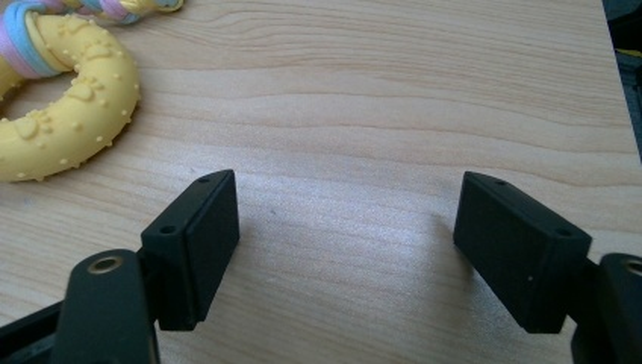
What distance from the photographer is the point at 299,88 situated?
134 millimetres

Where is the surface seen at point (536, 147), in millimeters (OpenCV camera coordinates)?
(80, -13, 122)

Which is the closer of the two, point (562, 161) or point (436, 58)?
point (562, 161)

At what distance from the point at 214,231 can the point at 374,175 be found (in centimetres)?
6.1

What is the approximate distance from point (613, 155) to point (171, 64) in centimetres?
17.8

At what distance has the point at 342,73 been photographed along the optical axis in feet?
0.45

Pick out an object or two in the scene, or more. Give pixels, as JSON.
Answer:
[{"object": "ring toy", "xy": [68, 106]}]

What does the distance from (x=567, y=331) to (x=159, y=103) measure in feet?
0.49

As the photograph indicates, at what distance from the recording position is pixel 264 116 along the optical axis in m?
0.13

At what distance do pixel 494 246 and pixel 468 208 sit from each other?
13mm

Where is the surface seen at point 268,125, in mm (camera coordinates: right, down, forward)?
(-20, -21, 125)

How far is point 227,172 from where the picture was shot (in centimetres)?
8.8

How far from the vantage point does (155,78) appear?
136 mm

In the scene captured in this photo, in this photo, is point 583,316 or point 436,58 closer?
point 583,316

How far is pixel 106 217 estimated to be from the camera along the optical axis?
0.11 meters

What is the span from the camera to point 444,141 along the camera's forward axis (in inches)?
4.82

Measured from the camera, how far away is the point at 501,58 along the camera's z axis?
14.4 centimetres
